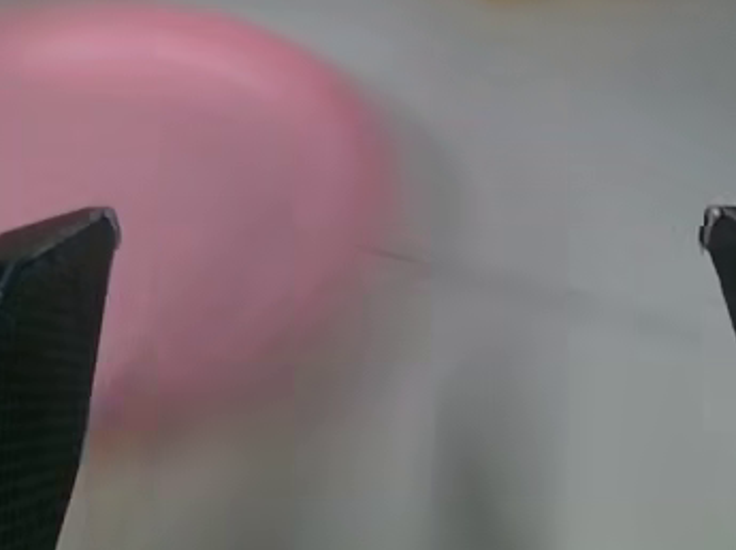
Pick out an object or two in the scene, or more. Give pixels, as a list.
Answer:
- pink plate (39,205)

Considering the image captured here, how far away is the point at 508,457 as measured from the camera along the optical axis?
0.695 ft

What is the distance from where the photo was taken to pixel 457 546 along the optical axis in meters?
0.19

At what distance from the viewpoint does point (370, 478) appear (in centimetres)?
20.3

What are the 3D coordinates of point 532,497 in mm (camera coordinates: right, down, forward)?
(37, 51, 205)

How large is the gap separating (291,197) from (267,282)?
0.04 m

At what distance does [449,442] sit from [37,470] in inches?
5.82

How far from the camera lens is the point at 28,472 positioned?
0.241ft

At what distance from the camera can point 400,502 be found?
7.85 inches

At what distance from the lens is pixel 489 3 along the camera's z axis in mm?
396

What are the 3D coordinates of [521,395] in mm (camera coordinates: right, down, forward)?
(39, 30, 225)

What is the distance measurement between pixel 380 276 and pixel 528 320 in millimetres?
43

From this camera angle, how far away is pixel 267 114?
28.9 cm

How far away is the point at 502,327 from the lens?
0.24 m
